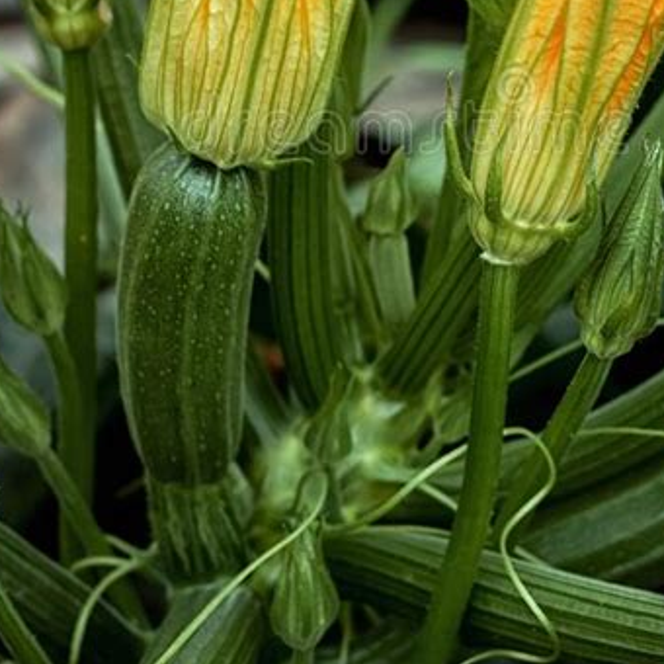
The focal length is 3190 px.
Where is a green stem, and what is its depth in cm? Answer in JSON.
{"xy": [81, 252], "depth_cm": 82.8}
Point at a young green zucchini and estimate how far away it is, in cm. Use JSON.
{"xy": [190, 348], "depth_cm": 78.0}
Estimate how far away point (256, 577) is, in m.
0.83
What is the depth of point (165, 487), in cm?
82.9
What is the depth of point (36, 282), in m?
0.81
